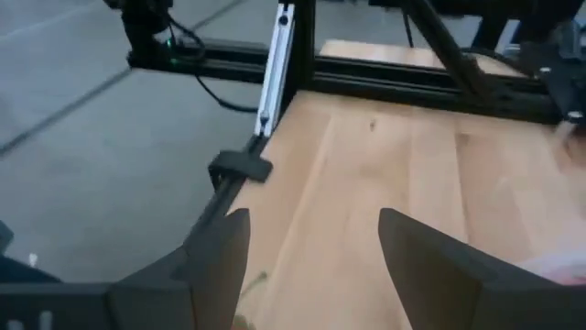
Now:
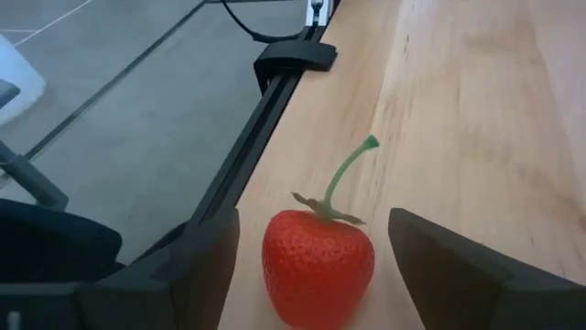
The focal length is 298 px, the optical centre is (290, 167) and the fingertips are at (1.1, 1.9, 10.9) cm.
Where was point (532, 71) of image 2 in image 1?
[401, 203]
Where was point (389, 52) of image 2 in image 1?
[310, 173]
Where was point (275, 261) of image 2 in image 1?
out of view
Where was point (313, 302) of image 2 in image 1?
out of view
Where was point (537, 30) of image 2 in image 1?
[411, 171]
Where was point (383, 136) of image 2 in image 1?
[295, 240]
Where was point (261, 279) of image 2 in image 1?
out of view
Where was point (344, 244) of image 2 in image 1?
out of view
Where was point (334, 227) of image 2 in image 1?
out of view
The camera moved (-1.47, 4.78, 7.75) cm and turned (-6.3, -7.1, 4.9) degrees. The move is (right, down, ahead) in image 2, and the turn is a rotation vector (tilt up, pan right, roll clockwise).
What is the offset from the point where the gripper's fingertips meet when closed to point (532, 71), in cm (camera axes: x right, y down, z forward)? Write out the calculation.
In image 1: (401, 203)
Lens distortion: small
With the camera's turn undone = (401, 203) rotated by (6.3, 7.1, -4.9) degrees = (446, 159)
Shift in y = 159 - 71 = 88 px
Pixels from centre = 159 - 167 = -8 px
Depth = (focal length * move down - pixels from centre * move ahead) / shift = (298 * 4.78 - (-8) * 7.75) / 88 = (1424.44 - (-62)) / 88 = 1486.44 / 88 = 16.9 cm
Right of the camera ~ 13.9 cm
Down from the camera ~ -5.5 cm
From the fingertips = (right, down, depth) - fingertips = (13.9, -5.5, 16.9) - (1.1, 1.9, 10.9) = (12.8, -7.4, 6.0) cm
If I closed now, would that point be between the fingertips? no
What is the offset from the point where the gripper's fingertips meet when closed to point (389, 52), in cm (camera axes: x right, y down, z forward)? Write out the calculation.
In image 1: (310, 173)
Lens distortion: small
With the camera's turn undone = (310, 173) rotated by (6.3, 7.1, -4.9) degrees = (347, 137)
Shift in y = 137 - 52 = 85 px
Pixels from centre = 137 - 167 = -30 px
Depth = (focal length * move down - pixels from centre * move ahead) / shift = (298 * 4.78 - (-30) * 7.75) / 85 = (1424.44 - (-232.5)) / 85 = 1656.94 / 85 = 19.5 cm
Right of the camera = (x - centre x) * depth / focal length = (389 - 290) * 19.5 / 298 = 6.5 cm
Down from the camera = (y - centre y) * depth / focal length = (52 - 167) * 19.5 / 298 = -7.5 cm
From the fingertips = (right, down, depth) - fingertips = (6.5, -7.5, 19.5) - (1.1, 1.9, 10.9) = (5.4, -9.4, 8.6) cm
If I closed now, would that point be between the fingertips? no
